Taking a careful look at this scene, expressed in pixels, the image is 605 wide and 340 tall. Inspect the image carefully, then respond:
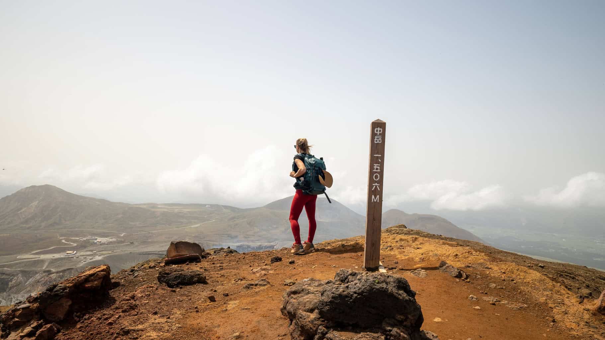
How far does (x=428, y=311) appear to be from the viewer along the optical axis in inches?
207

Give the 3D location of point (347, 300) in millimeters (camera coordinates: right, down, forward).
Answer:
(589, 1709, 3846)

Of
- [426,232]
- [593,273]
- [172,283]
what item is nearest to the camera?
[172,283]

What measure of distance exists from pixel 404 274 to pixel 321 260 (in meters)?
2.39

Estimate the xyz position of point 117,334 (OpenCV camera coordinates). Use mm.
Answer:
(-2950, 2622, 4676)

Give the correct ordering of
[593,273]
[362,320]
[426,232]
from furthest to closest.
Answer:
[426,232] > [593,273] > [362,320]

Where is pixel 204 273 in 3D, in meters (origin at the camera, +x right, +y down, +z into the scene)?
(-2.69, 2.85, 8.08)

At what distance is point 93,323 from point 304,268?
4.70 meters

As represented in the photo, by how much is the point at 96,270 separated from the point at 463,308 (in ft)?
24.5

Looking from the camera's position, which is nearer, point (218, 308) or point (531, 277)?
point (218, 308)

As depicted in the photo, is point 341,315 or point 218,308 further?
point 218,308

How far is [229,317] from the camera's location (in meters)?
5.18

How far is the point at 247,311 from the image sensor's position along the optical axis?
533 centimetres

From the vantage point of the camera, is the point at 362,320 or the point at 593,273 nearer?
the point at 362,320

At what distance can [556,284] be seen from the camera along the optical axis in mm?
6707

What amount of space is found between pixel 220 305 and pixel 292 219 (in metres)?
4.41

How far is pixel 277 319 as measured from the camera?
480 cm

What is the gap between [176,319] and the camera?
519 centimetres

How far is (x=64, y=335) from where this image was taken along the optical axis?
15.7ft

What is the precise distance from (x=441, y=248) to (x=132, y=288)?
868 centimetres

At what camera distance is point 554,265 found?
365 inches

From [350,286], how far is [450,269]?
4759 mm

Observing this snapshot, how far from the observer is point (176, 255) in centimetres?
960
